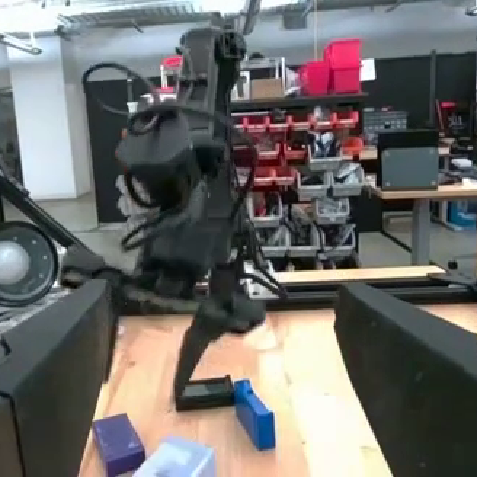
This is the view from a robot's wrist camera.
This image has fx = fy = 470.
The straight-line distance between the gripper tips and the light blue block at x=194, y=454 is 31.0 cm.
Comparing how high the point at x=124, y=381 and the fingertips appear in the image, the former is lower.
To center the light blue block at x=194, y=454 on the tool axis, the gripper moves 0.5 cm to the right and 25.0 cm down.
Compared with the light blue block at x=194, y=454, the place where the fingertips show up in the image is higher.
